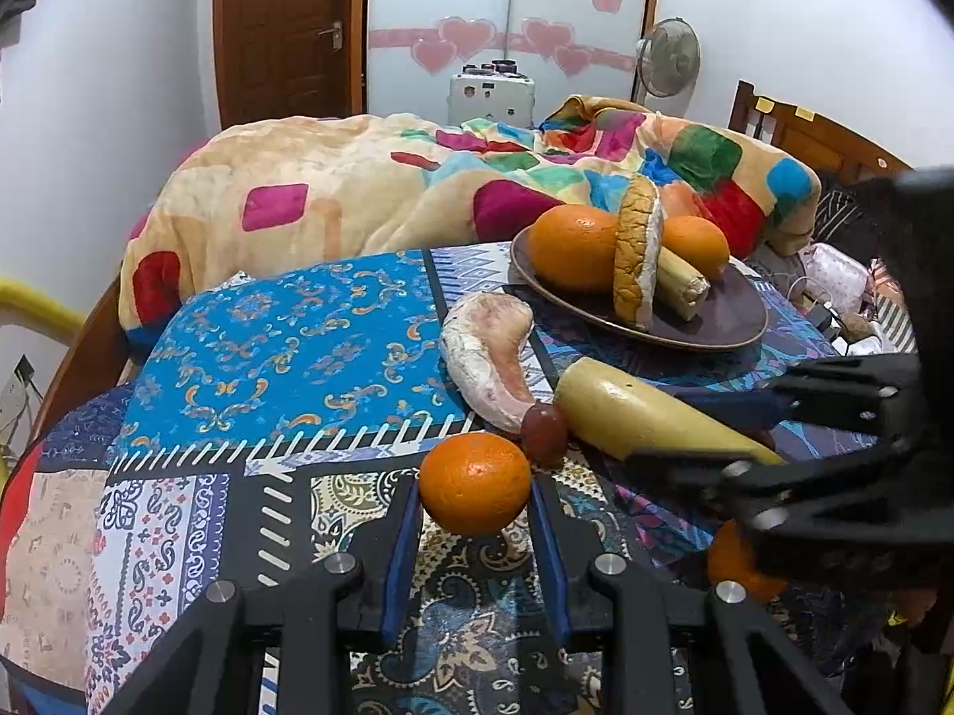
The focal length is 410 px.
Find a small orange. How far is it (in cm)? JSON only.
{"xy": [474, 485], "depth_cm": 10.6}
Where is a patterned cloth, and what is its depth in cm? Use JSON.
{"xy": [279, 356], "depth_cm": 21.5}
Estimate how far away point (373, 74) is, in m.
1.48
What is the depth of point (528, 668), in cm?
10.7
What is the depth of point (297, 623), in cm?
5.7
